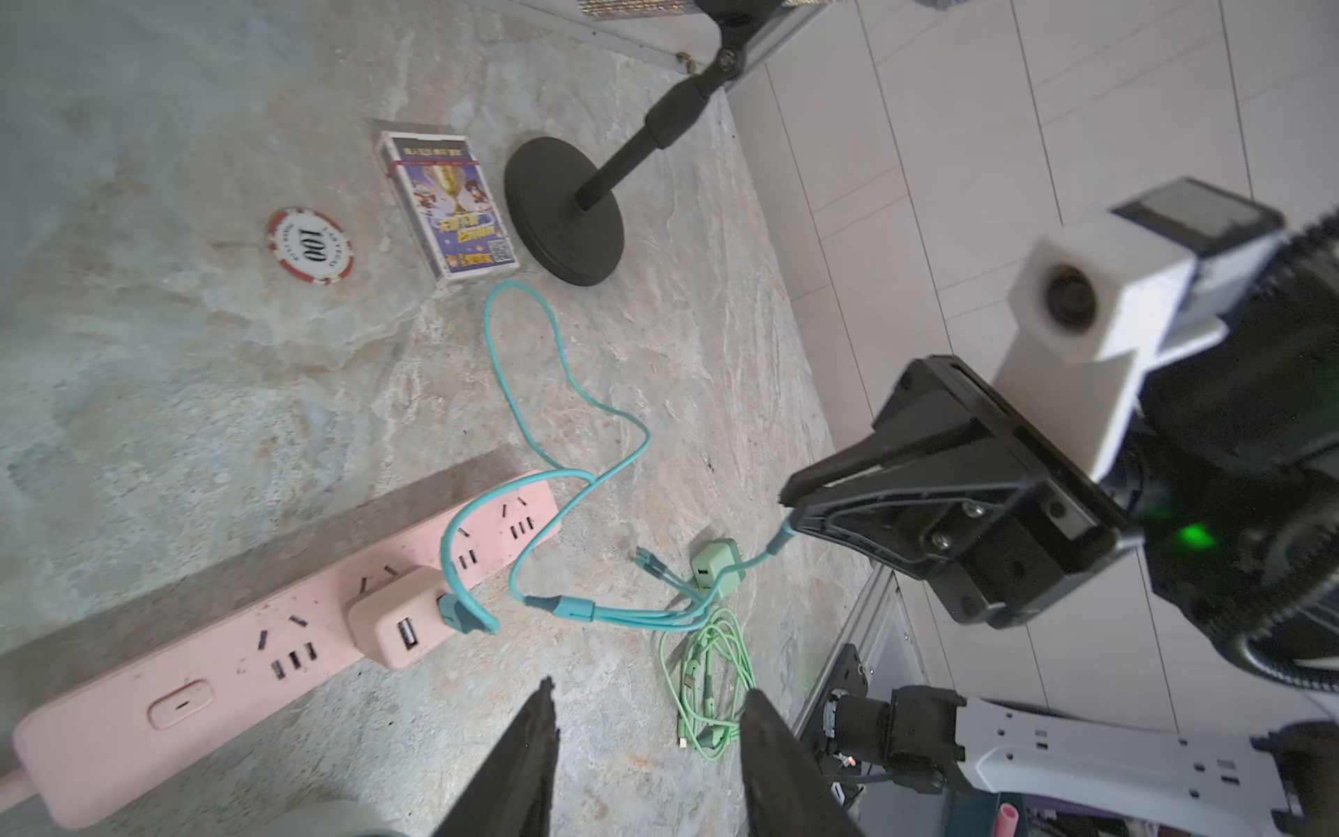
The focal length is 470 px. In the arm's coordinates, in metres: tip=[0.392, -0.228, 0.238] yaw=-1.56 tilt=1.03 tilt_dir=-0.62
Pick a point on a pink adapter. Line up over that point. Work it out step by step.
Pink adapter: pixel (398, 626)
Where the gripper would land: (403, 648)
Offset right in the image ≈ -0.004 m
Offset up in the image ≈ 0.008 m
Image right, in the arm's axes = (cos(yaw), sin(yaw)) = (cos(-1.56), sin(-1.56)) = (0.011, -1.000)
Image up, in the arm's axes = (-sin(yaw), cos(yaw)) = (1.000, 0.011)
Move = offset right * image right + offset up * image up = -0.004 * (0.011, -1.000) + 0.008 * (1.000, 0.011) = (0.008, 0.004) m
Goal = tip + move = (0.392, -0.228) + (0.008, 0.004) = (0.400, -0.224) m
Length of the move = sqrt(0.008^2 + 0.004^2) = 0.009 m
Already lined up (within 0.02 m)? 0.009 < 0.02, so yes
